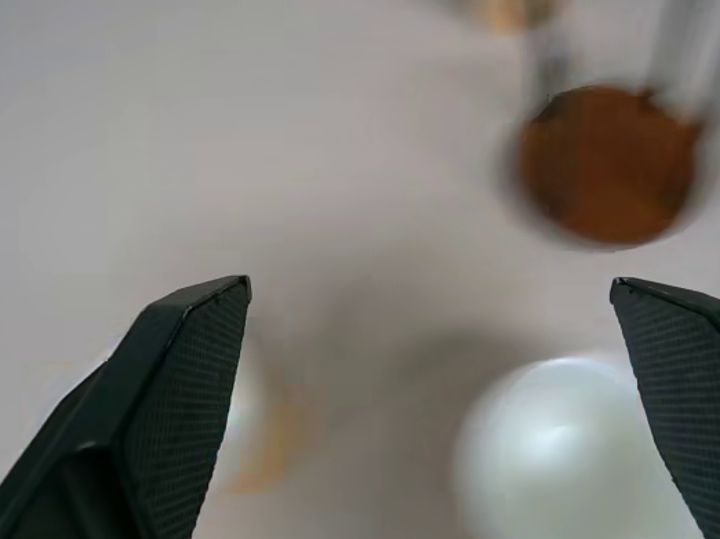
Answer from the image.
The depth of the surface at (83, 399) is 2.5 inches.
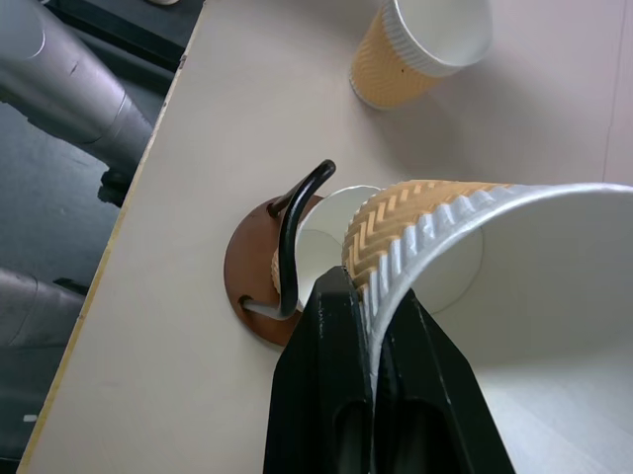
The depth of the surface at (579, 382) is 4.1 inches.
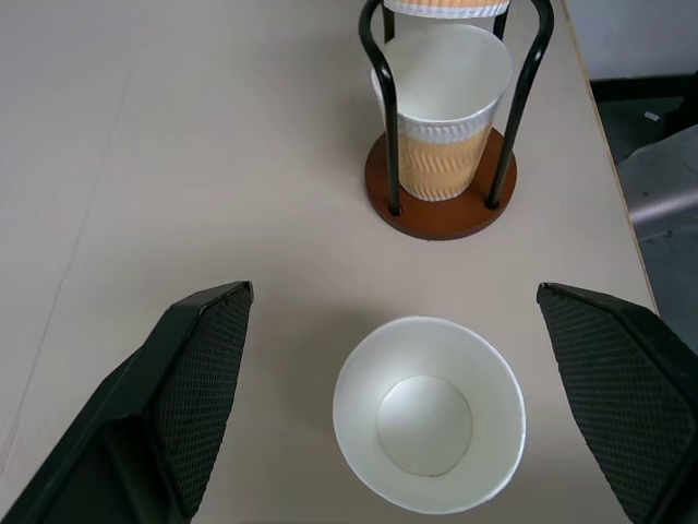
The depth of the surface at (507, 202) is 11.7 inches.
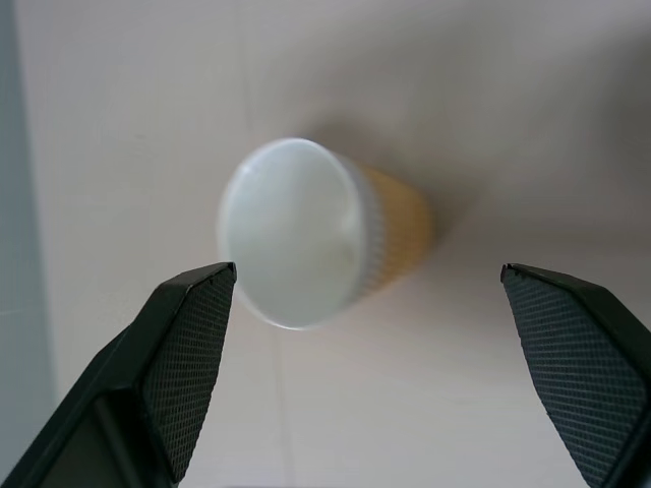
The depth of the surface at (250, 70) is 11.3 inches.
